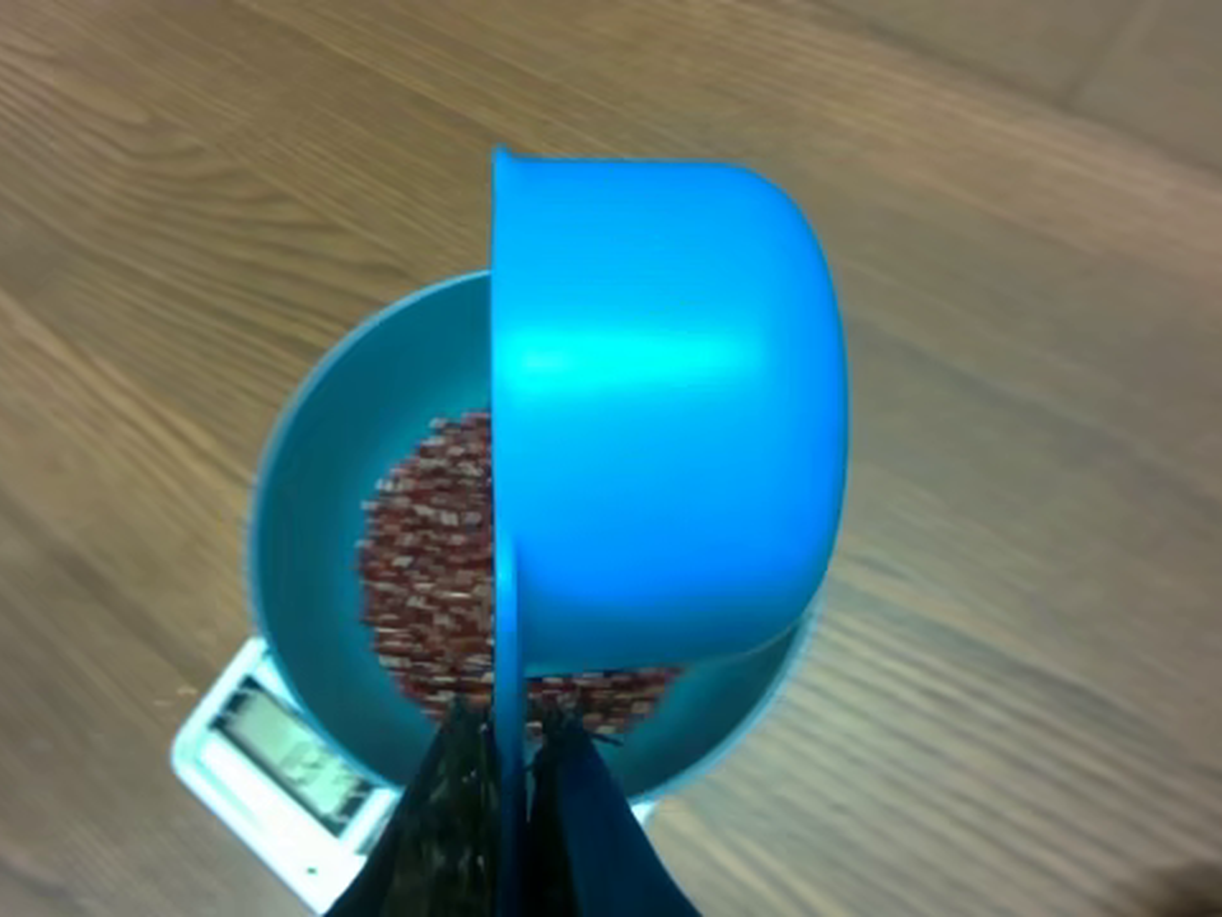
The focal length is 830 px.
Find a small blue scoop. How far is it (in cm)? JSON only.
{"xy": [670, 370], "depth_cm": 9.5}
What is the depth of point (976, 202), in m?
0.39
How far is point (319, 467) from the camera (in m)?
0.28
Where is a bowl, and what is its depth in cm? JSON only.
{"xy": [403, 373], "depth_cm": 28.8}
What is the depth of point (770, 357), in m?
0.10
